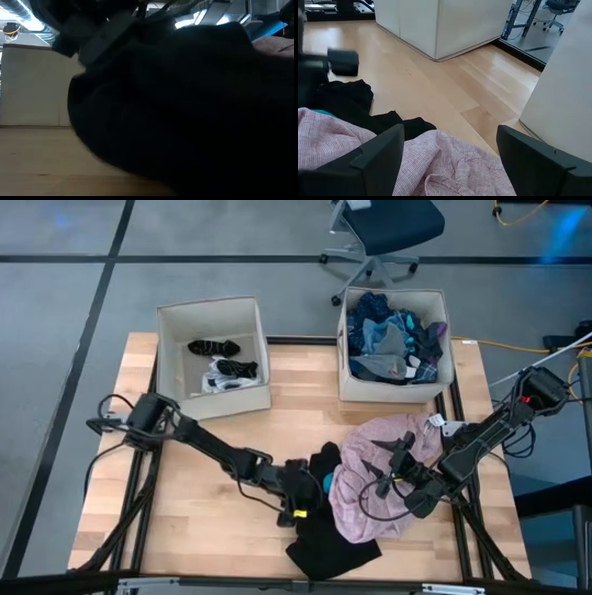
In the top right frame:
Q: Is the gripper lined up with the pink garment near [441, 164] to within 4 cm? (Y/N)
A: N
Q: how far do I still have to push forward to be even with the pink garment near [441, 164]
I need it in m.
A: 0.040
